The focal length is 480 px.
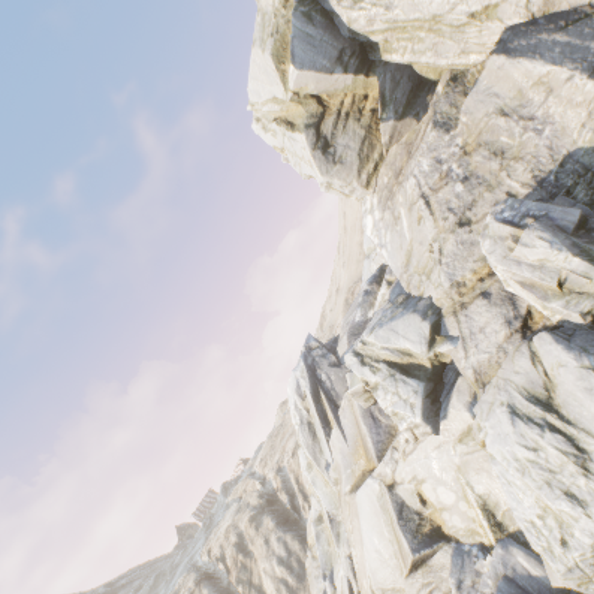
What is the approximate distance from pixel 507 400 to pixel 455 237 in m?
5.98

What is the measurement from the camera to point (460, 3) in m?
16.1

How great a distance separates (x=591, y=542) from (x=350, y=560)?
1400cm

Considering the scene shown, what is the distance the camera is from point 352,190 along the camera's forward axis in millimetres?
24474

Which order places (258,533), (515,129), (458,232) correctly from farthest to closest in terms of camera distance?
(258,533) > (458,232) > (515,129)

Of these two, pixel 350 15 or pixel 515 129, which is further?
pixel 350 15

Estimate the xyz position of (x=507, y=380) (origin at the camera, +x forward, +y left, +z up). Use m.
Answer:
(14.13, -6.16, -2.55)

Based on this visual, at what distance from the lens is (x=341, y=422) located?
22999mm

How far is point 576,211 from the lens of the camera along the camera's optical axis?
12.6 metres

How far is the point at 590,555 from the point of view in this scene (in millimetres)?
10123

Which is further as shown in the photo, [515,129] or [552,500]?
[515,129]

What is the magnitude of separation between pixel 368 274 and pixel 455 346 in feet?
48.4

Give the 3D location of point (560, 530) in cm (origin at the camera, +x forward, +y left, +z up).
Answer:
(1086, -614, -551)

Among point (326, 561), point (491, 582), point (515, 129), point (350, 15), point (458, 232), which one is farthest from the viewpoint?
point (326, 561)

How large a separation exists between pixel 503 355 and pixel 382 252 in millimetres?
8963

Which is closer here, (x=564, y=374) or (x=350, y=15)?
(x=564, y=374)

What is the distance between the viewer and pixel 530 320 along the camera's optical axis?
46.0 ft

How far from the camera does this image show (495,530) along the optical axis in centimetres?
1404

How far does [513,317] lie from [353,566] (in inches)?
558

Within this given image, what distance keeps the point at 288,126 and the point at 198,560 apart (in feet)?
141

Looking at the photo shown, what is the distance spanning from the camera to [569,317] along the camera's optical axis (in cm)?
1260

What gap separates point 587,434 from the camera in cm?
1085

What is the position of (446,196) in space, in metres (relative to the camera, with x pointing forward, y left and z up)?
(17.64, -5.20, 3.36)
